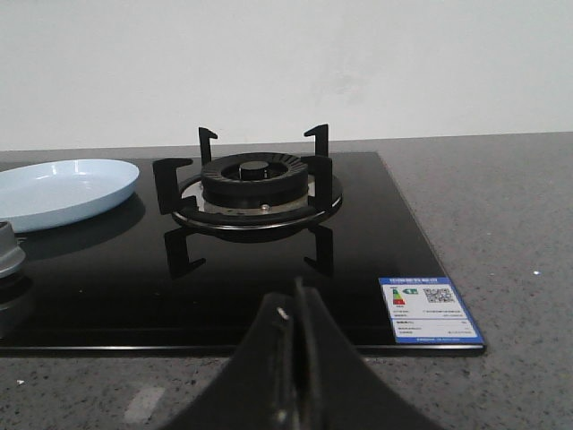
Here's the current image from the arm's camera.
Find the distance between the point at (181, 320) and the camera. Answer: 268 mm.
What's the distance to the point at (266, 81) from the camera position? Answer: 691 mm.
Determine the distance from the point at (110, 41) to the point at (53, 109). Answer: 152 mm.
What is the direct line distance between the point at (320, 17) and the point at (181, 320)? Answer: 529 mm.
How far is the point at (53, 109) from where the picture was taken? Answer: 722 mm.
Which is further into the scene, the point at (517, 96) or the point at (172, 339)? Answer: The point at (517, 96).
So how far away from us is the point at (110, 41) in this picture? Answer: 677 mm.
